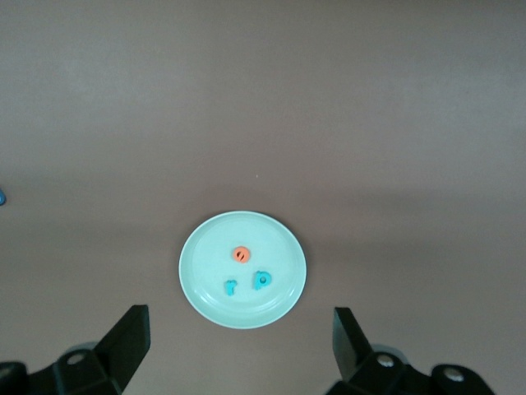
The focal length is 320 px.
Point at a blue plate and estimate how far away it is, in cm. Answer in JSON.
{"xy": [247, 295], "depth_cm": 52.4}
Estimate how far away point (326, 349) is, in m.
0.552
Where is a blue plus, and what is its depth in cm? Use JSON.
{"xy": [264, 279], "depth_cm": 51.8}
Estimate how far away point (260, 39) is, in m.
0.444
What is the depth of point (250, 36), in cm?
44.3
